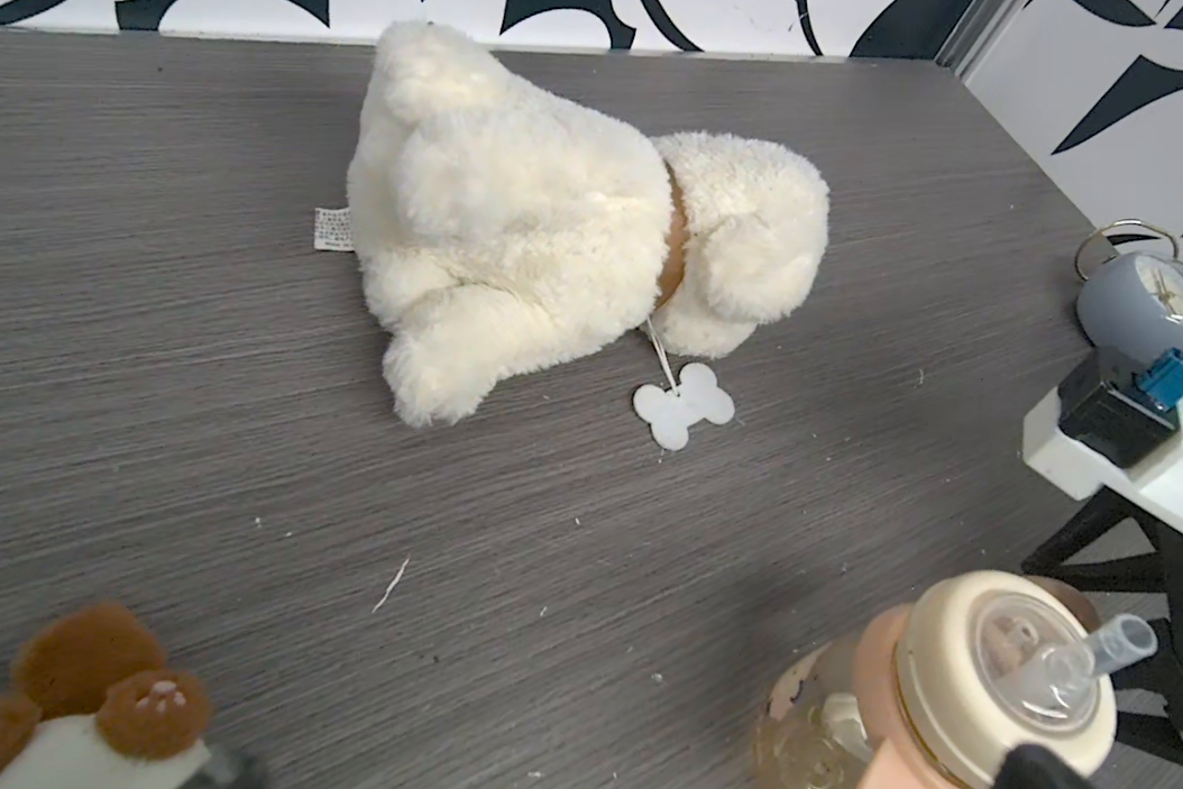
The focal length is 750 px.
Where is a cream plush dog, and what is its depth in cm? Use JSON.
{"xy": [541, 230], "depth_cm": 31.5}
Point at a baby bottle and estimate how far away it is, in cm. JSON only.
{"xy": [968, 675], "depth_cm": 20.9}
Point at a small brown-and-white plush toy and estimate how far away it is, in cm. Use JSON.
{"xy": [25, 781], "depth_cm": 19.6}
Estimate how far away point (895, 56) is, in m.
0.817
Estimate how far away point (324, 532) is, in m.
0.298
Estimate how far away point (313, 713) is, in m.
0.261
